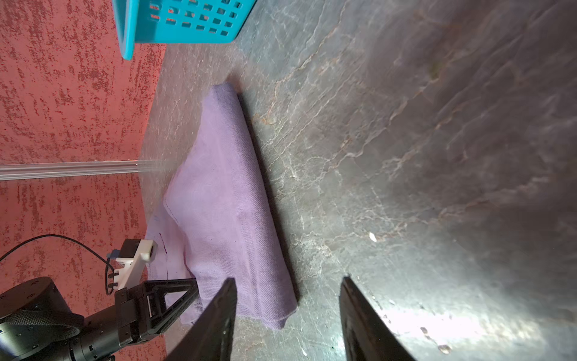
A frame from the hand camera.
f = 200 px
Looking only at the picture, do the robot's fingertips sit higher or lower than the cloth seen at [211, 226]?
Lower.
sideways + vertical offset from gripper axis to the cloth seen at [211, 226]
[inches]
Left by 4.3 inches and down by 4.1 inches.
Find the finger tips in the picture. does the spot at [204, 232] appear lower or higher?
Higher.
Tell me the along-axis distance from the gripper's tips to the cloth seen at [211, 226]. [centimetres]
17.2 centimetres.
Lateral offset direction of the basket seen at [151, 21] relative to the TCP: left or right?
Left.
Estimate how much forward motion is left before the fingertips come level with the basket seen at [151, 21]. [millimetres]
139 millimetres.
